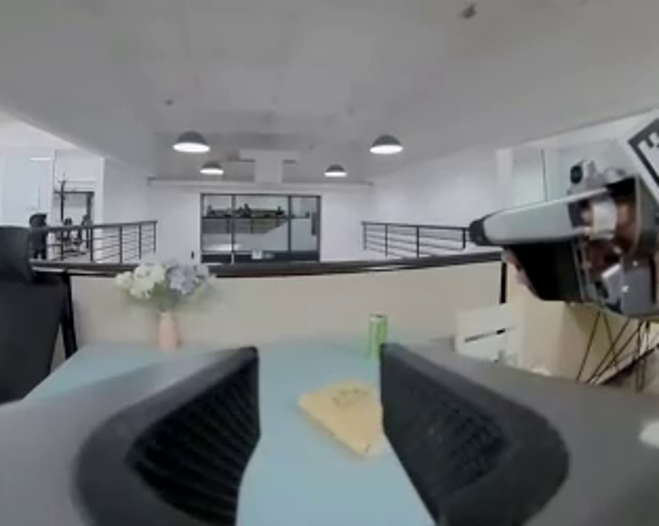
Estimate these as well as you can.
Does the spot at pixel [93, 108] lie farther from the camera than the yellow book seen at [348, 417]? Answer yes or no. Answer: Yes
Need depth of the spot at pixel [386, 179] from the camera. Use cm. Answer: 671.6 cm
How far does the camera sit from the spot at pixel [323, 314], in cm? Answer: 120.0 cm
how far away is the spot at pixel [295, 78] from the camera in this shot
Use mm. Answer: 4103 mm
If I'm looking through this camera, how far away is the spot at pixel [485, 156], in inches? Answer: 181.6 in
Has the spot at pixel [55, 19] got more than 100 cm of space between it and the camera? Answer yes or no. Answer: Yes
